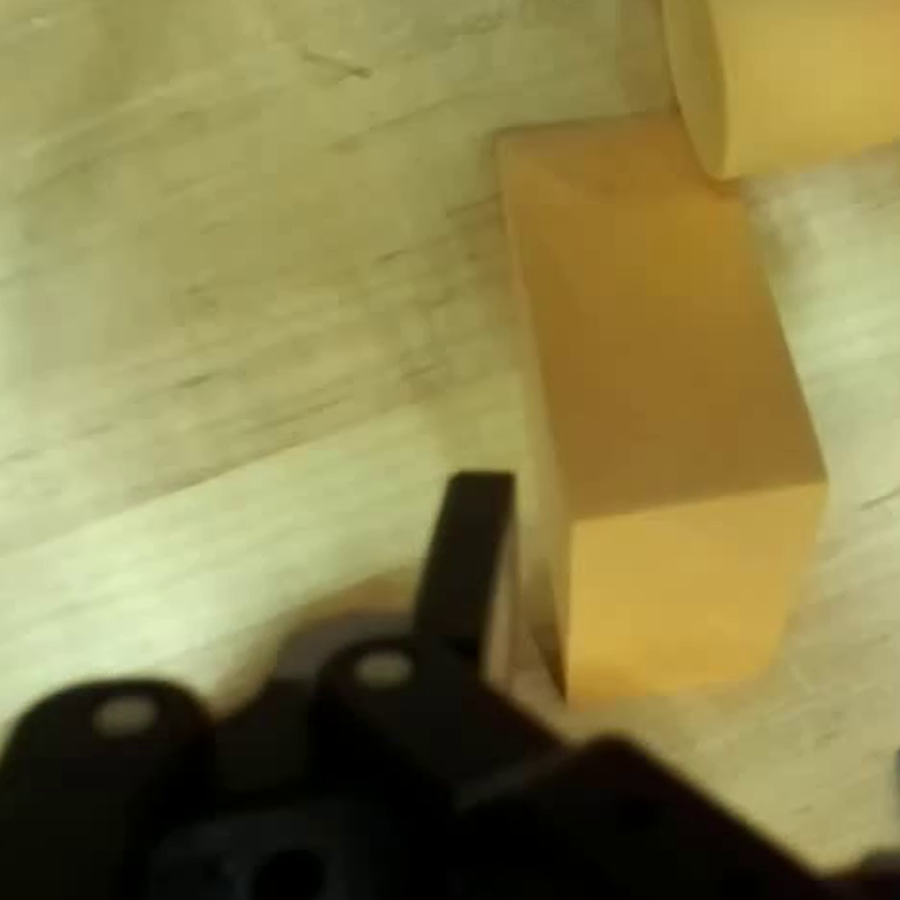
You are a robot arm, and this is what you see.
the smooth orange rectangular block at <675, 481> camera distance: 195 millimeters
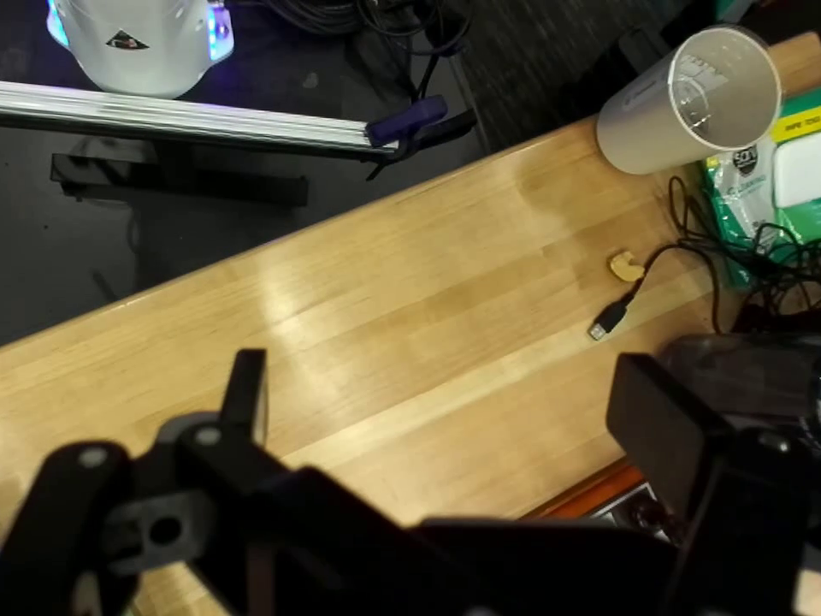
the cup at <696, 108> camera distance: 566 millimeters
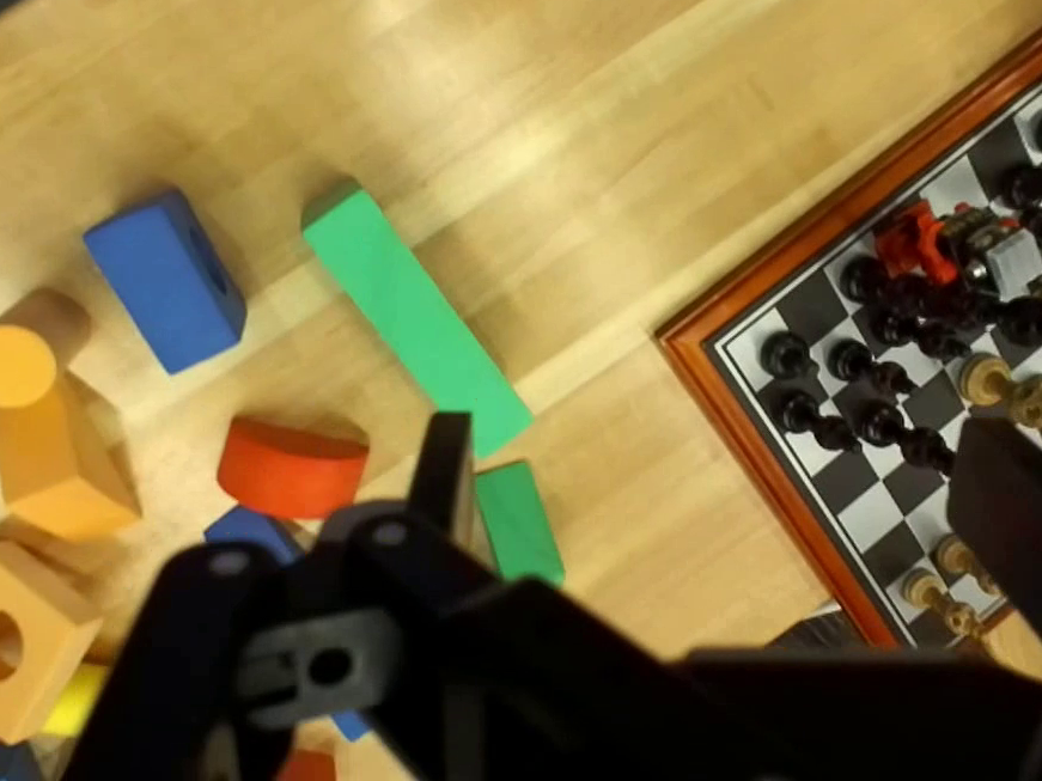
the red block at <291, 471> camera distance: 470 millimeters
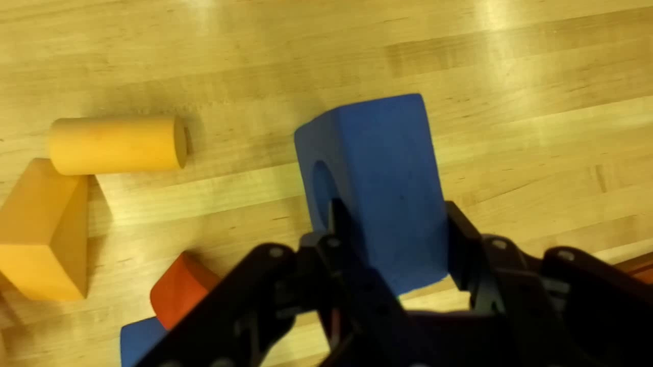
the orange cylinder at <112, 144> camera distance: 236 millimeters
